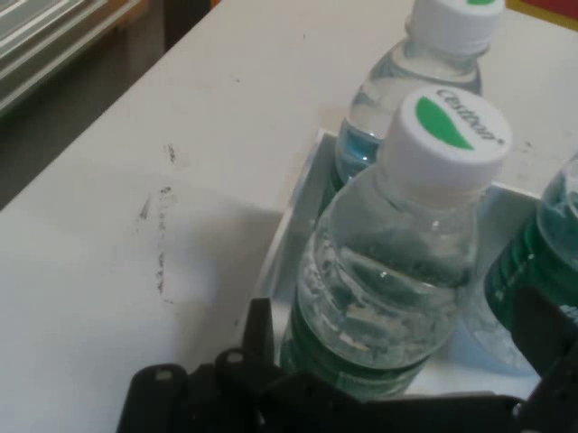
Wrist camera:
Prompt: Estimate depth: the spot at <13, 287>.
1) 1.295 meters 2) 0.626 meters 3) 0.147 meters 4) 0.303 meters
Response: 4)

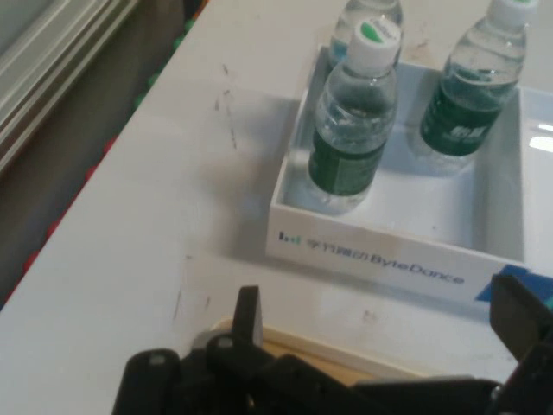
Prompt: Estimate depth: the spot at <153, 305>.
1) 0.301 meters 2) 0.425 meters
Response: 2)

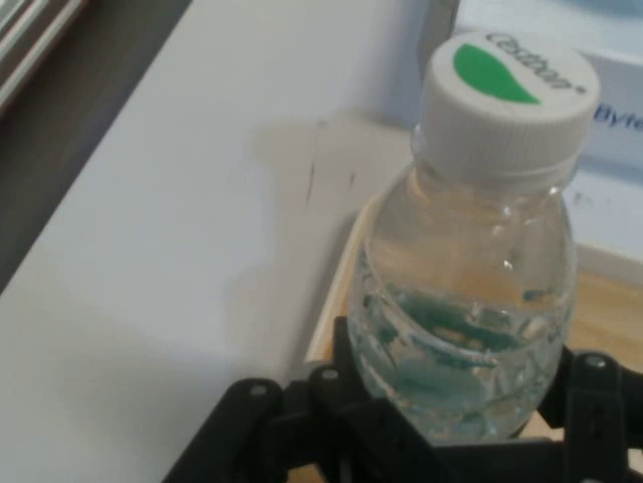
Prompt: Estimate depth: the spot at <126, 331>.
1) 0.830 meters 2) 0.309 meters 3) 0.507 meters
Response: 2)

